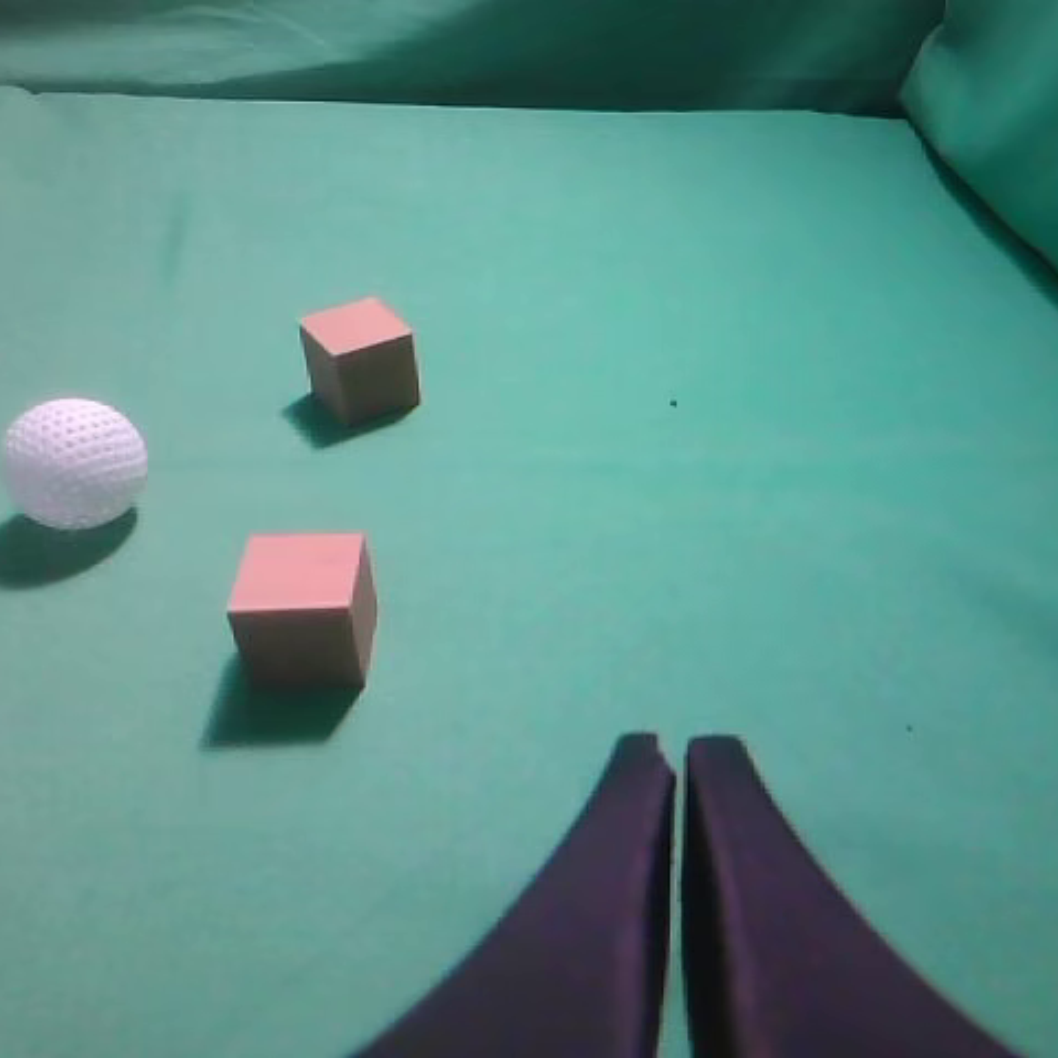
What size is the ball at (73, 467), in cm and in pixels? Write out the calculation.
Actual span: about 4.1 cm
Opposite edges: (73, 397), (73, 532)
Span in the image = 532 - 397 = 135 px
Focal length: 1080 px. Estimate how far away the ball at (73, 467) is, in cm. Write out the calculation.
Distance = focal length * actual span / span in the image = 1080 * 4.1 / 135 = 32.8 cm
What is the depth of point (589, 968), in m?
0.07
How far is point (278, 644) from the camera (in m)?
0.28
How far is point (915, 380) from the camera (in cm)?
43.2
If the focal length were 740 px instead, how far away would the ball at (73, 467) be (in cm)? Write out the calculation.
Distance = focal length * actual span / span in the image = 740 * 4.1 / 135 = 22.5 cm
